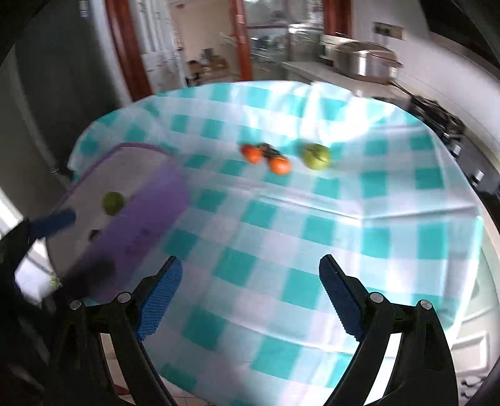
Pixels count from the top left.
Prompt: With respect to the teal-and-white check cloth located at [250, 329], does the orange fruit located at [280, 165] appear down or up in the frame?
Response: Up.

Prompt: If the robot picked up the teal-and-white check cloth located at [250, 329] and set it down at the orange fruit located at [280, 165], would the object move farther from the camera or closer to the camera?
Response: Farther.

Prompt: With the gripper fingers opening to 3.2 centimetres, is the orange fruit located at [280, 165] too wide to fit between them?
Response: Yes.

